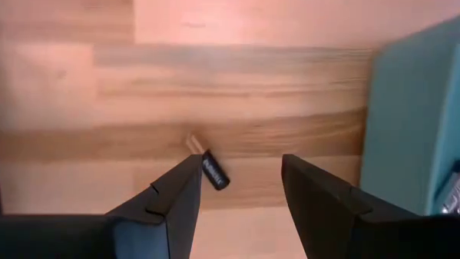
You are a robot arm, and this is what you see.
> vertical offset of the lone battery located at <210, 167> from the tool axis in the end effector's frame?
38 millimetres down
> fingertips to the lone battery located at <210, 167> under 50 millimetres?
no
